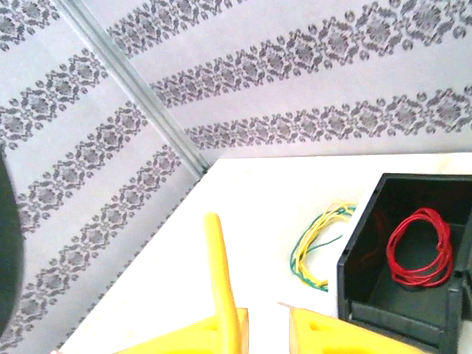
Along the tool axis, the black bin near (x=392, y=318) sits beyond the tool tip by 7.2 inches.
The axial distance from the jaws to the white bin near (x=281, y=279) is 11.9 inches.
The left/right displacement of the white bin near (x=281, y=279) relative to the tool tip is 0.7 inches to the right.
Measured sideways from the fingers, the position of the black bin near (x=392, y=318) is 4.8 inches to the right.
